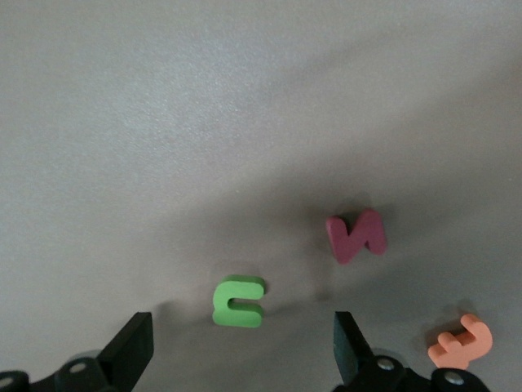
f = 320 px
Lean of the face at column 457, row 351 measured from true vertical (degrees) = 87
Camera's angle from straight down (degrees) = 7
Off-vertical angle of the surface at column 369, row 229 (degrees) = 87
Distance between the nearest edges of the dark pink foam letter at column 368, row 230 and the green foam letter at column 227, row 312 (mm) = 36
